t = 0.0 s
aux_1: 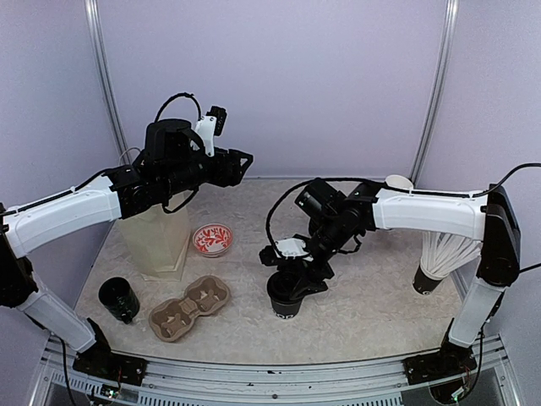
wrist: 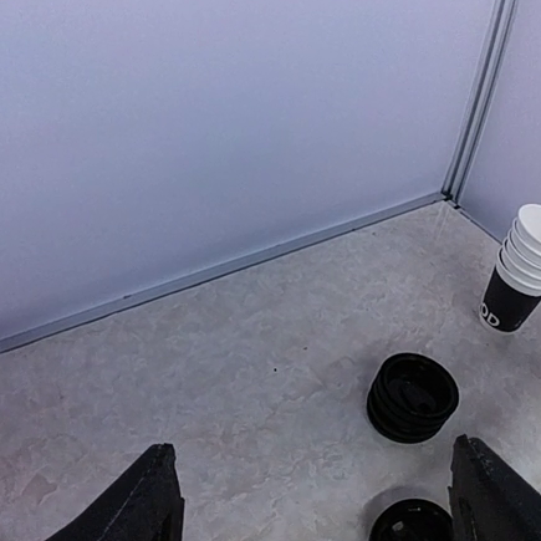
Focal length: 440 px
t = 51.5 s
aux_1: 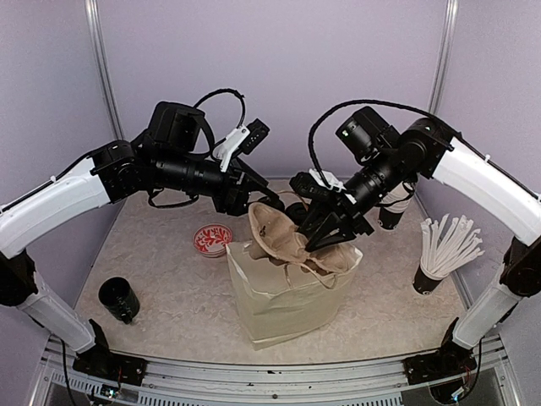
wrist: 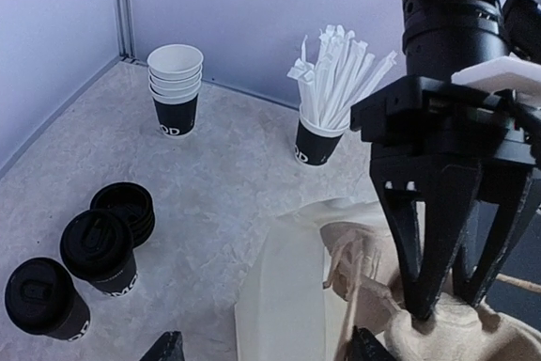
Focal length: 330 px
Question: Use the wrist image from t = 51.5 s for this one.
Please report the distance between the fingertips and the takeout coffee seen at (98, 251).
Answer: 290mm.

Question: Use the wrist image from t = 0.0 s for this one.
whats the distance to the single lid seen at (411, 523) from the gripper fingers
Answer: 350mm.

